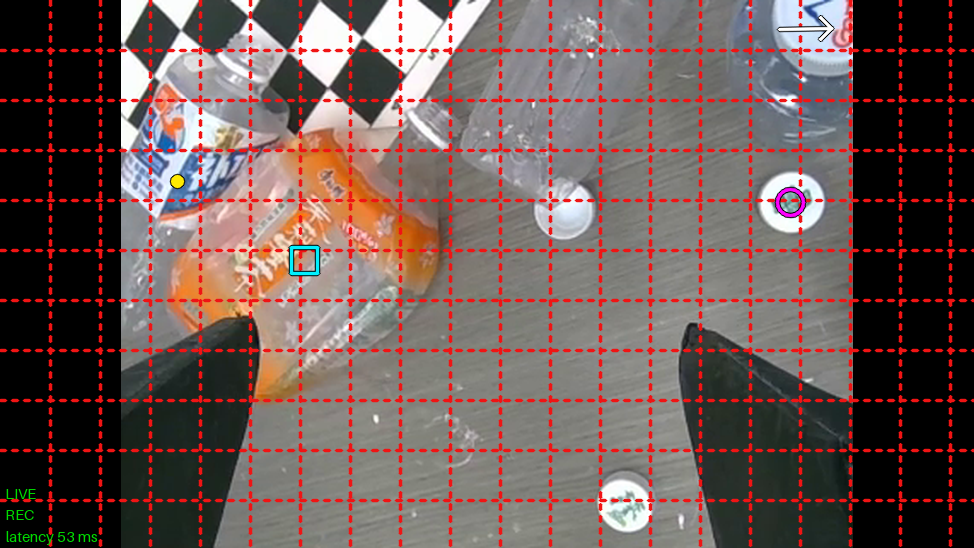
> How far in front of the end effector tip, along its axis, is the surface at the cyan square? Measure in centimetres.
17.4 cm.
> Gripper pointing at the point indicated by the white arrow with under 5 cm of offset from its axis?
No.
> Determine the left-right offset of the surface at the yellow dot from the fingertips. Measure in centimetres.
Left: 16.6 cm.
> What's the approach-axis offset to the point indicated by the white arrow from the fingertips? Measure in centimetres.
8.4 cm.
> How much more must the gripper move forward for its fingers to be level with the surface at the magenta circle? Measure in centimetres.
16.2 cm.
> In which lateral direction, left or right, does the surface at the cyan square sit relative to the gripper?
Left.
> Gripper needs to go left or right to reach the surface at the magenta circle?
Right.
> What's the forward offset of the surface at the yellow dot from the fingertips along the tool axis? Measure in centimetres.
21.4 cm.
